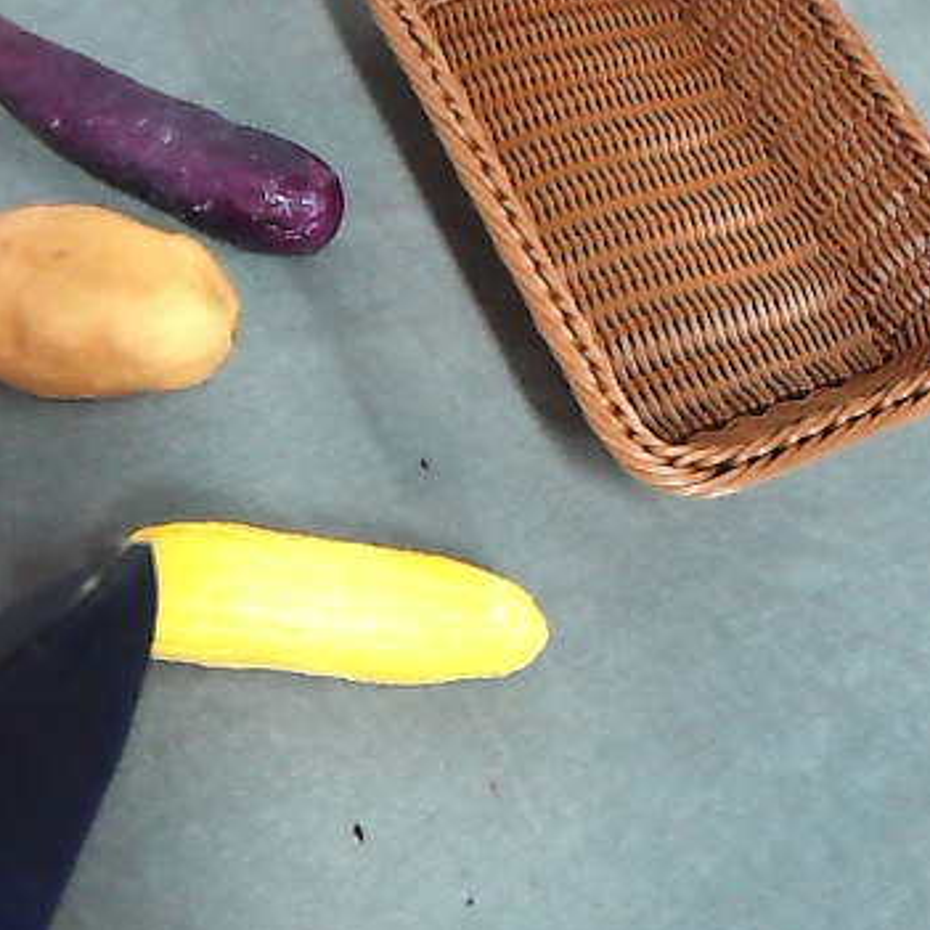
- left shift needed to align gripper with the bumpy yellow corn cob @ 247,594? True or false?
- True
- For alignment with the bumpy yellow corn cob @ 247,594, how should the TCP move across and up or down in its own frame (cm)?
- 9.2 cm to the left and 12.0 cm down
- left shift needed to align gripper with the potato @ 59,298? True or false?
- True
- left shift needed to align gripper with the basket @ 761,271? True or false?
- False
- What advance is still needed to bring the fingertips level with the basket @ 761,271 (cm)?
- Approximately 36.5 cm
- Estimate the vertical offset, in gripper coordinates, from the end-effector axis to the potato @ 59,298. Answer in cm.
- 4.6 cm down
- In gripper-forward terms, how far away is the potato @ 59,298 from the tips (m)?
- Approximately 0.231 m
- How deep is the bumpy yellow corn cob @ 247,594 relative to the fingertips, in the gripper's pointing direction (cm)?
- Approximately 18.3 cm
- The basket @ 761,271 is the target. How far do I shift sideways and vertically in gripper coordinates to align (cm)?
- 8.2 cm to the right and 8.0 cm down
